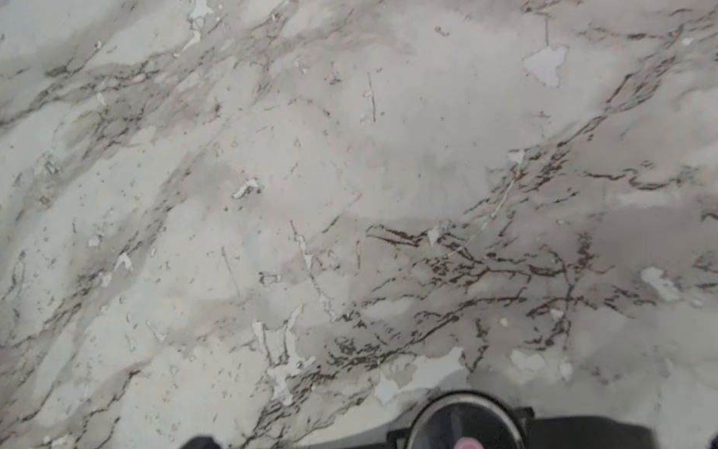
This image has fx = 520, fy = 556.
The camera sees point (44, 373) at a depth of 245 millimeters.
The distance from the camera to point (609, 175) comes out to 161 millimeters.
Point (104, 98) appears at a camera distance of 267 millimeters.
